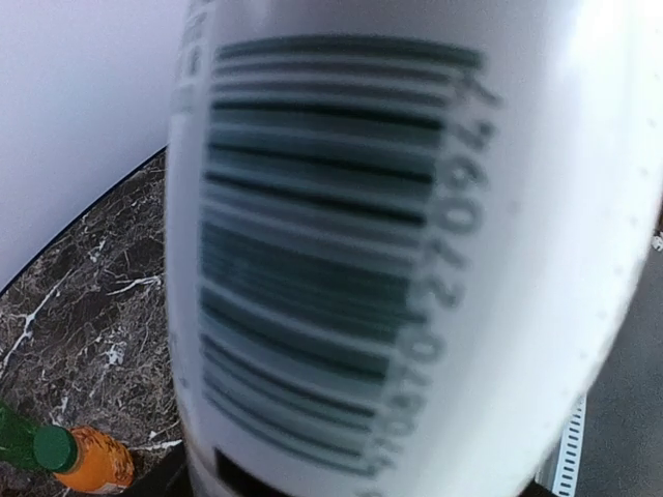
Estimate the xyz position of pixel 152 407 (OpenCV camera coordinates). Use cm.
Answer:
(-18.8, 17.5, 33.7)

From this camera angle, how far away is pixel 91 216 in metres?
0.51

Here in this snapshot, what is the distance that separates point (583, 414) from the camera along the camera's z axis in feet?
1.16

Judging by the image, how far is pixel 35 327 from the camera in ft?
1.21

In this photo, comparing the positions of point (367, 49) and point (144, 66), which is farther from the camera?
point (144, 66)

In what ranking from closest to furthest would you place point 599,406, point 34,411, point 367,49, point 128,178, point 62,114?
point 367,49 → point 34,411 → point 599,406 → point 62,114 → point 128,178

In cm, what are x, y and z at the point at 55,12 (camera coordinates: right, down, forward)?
(-38.3, -33.9, 32.7)

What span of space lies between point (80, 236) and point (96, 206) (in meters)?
0.07

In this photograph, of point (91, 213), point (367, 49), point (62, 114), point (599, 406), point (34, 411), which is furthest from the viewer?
point (91, 213)

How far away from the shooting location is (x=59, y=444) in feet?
0.64

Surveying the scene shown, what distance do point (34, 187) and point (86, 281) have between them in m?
0.18

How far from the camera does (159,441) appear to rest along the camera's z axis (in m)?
0.31

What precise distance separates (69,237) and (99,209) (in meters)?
0.07

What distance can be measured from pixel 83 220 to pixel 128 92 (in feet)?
0.79

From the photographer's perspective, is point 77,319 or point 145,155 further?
point 145,155

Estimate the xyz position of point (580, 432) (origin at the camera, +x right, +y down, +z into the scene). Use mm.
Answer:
(339, 240, 338)

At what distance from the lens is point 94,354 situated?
14.35 inches

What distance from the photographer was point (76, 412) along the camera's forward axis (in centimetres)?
31.3

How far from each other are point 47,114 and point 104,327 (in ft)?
1.10

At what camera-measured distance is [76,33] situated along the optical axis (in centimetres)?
37.8

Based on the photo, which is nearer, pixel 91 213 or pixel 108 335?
pixel 108 335

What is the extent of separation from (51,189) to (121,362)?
0.32m

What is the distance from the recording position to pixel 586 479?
0.29 m
